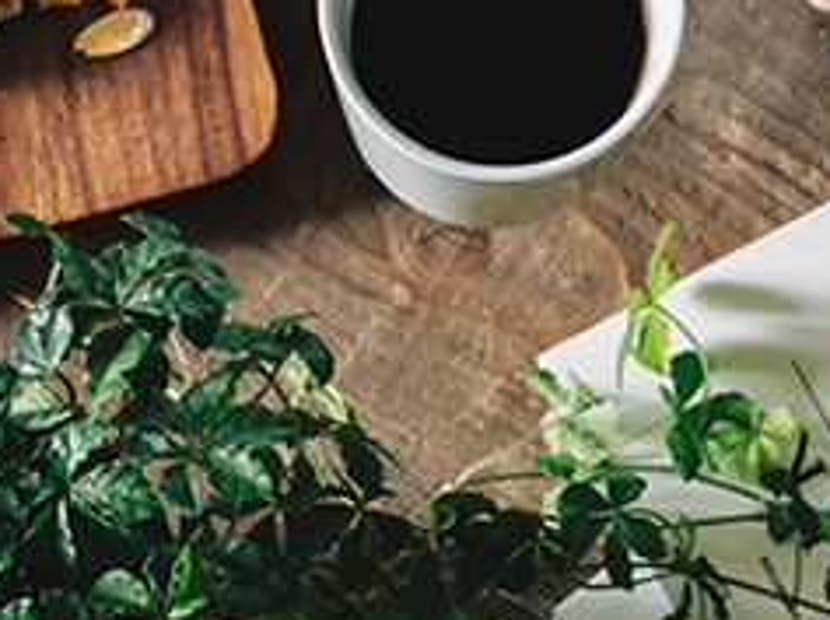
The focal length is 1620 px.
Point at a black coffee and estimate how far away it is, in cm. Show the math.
Position in the image: (499, 29)
Edges: (355, 22), (642, 33)
Apparent size = √((642 − 355)² + (33 − 22)²) = 287 px
Real size ≈ 7.0 cm
Depth = focal length × real size / apparent size = 1620 × 7.0 / 287 = 39.5 cm
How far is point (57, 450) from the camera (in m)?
0.308
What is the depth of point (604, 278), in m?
0.448
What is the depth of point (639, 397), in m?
0.426
